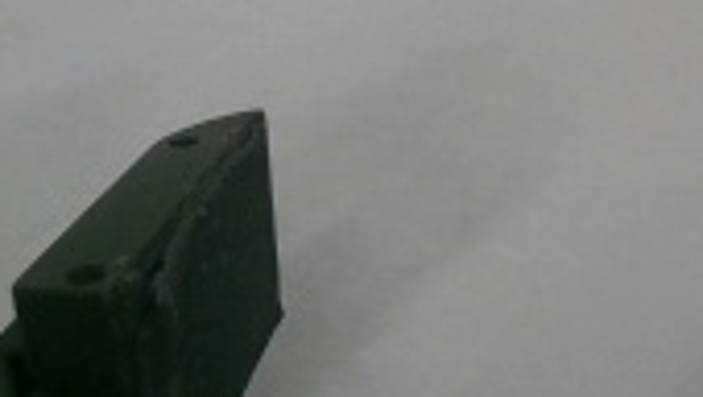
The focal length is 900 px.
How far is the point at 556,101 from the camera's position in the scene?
0.165 metres

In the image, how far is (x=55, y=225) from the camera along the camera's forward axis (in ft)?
0.445

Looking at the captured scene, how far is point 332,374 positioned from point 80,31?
0.066 meters

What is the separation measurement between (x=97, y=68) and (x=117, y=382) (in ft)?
0.282

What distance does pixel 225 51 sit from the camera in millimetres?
151

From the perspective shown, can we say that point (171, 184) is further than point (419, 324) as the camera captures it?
No

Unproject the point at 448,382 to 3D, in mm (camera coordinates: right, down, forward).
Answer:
(16, 29, 143)

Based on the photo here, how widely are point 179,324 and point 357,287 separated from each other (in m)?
0.071

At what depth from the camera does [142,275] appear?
6.9 centimetres

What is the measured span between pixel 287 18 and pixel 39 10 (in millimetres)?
38

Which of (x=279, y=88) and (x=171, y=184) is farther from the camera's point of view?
(x=279, y=88)

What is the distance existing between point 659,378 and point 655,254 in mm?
23

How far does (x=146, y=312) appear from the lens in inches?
2.71

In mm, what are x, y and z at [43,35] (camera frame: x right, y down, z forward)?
(-46, -25, 144)

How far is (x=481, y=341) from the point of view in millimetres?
147

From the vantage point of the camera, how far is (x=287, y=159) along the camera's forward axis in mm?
147

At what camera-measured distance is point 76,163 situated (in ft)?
0.458

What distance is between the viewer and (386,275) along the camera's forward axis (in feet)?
0.480

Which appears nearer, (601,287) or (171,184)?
(171,184)

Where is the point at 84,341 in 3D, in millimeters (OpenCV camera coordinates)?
(-19, 10, 68)
